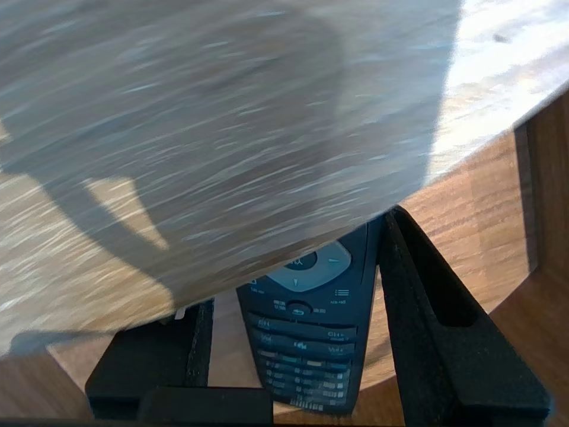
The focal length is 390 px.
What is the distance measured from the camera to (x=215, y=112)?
7.0 centimetres

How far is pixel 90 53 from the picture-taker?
66 millimetres

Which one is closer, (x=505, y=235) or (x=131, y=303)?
(x=131, y=303)

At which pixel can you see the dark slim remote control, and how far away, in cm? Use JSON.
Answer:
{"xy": [310, 337], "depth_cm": 13.1}

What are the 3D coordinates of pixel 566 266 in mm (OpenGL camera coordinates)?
(126, -24, -178)

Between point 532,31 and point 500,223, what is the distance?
130mm

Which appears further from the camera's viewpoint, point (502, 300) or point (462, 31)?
point (502, 300)

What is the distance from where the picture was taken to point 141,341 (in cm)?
7.9

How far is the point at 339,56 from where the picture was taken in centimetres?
6.9

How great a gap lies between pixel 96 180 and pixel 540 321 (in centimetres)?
20.6

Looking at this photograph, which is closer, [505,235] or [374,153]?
[374,153]

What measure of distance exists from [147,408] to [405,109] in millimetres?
68

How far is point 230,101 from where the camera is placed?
7.0 centimetres

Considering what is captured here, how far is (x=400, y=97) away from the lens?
0.072m

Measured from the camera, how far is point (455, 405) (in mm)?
67

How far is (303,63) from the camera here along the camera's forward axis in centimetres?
6.9

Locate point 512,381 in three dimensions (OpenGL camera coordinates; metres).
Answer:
(0.040, -0.030, -0.070)
